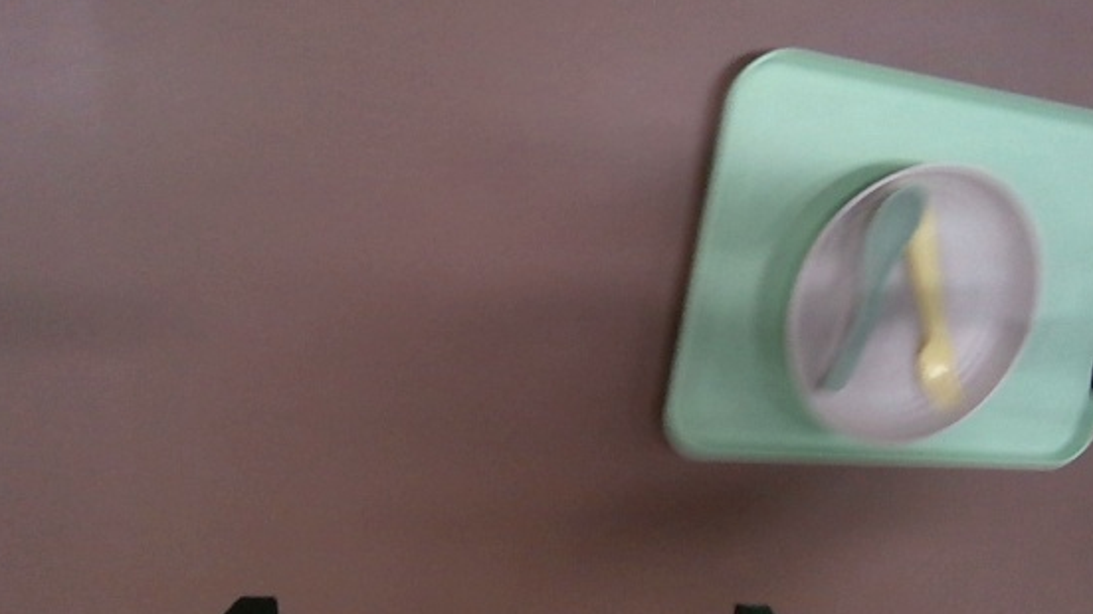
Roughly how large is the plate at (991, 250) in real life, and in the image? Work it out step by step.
True size: about 19.5 cm
Opposite edges: (873, 443), (953, 165)
Size in the image = sqrt((953 - 873)^2 + (443 - 165)^2) = 289 px
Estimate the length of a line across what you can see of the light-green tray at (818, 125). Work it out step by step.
True size: about 26.7 cm
Opposite edges: (889, 462), (966, 86)
Size in the image = sqrt((966 - 889)^2 + (462 - 86)^2) = 384 px
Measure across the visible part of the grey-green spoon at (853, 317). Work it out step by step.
True size: about 14.2 cm
Opposite edges: (824, 389), (908, 188)
Size in the image = sqrt((908 - 824)^2 + (389 - 188)^2) = 218 px
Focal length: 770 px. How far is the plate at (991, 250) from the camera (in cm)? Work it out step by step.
Distance from the camera = focal length * true size / size in the image = 770 * 19.5 / 289 = 52.0 cm
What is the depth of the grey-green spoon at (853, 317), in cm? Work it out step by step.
Distance from the camera = focal length * true size / size in the image = 770 * 14.2 / 218 = 50.2 cm
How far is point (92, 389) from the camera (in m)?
0.425
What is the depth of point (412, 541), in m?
0.499
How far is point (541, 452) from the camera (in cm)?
50.3
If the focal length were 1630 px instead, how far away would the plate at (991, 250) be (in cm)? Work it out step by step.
Distance from the camera = focal length * true size / size in the image = 1630 * 19.5 / 289 = 110.0 cm
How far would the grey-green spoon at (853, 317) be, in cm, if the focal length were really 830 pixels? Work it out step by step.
Distance from the camera = focal length * true size / size in the image = 830 * 14.2 / 218 = 54.1 cm
